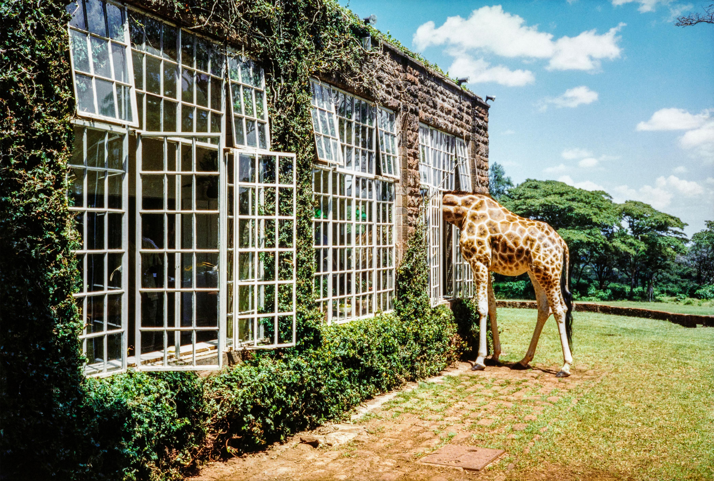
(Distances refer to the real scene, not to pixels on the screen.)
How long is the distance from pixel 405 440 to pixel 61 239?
4.26 meters

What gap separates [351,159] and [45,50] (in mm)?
5113

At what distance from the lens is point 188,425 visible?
5.27 meters

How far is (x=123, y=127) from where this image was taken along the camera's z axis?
522cm

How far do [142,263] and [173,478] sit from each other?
2.02 m

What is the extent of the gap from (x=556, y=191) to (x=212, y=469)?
2904 cm

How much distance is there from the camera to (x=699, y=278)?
31.2 meters

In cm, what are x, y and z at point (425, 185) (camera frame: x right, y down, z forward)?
(139, -111, 1130)

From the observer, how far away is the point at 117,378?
4.89 meters

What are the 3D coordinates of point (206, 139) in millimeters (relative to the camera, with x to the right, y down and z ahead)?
(-1697, -1139, 6312)

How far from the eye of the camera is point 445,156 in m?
12.4

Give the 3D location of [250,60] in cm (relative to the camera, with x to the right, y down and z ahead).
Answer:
(-130, -219, 686)

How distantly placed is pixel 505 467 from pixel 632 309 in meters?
16.9

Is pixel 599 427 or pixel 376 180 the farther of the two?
pixel 376 180

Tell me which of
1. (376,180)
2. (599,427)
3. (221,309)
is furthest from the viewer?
(376,180)

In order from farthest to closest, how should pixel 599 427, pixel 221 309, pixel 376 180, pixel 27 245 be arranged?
pixel 376 180 → pixel 599 427 → pixel 221 309 → pixel 27 245

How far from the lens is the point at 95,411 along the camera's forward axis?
4445mm

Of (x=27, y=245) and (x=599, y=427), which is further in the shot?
(x=599, y=427)

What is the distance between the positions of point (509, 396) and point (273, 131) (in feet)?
17.3

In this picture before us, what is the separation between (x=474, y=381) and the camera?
378 inches

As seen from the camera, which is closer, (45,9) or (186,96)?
(45,9)

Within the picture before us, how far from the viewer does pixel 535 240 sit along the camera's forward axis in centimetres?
1009

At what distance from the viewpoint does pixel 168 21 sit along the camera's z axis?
5.84 meters
